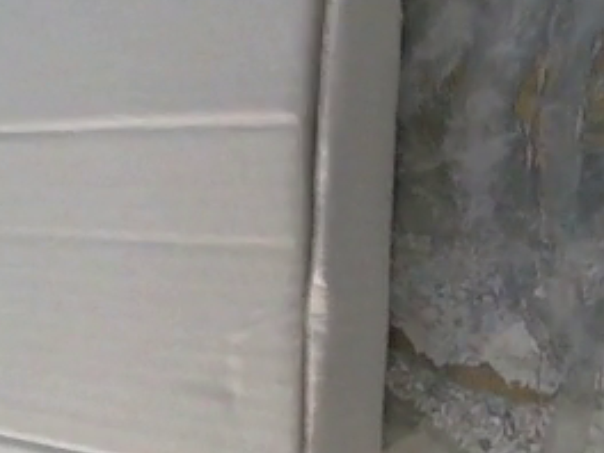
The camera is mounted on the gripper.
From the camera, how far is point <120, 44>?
Approximately 16.4 centimetres

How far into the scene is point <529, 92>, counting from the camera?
Approximately 15.8 centimetres

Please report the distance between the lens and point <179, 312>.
Approximately 15.6 centimetres

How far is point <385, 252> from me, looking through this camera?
Approximately 16.8 centimetres

